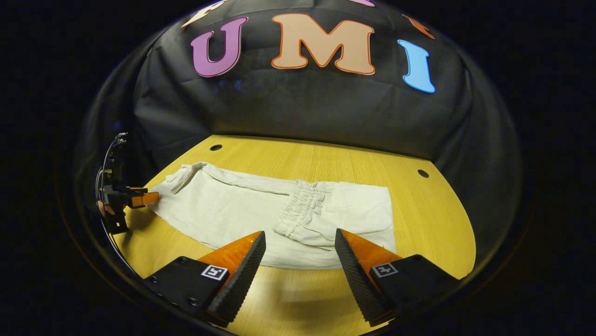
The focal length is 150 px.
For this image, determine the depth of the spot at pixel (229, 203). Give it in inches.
12.5 in
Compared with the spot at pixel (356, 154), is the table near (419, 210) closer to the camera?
yes
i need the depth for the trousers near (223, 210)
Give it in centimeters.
29.7 cm
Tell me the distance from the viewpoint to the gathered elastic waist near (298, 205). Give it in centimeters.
27.6 cm
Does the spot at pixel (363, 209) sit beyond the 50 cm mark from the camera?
no
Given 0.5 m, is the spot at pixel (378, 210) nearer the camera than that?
yes
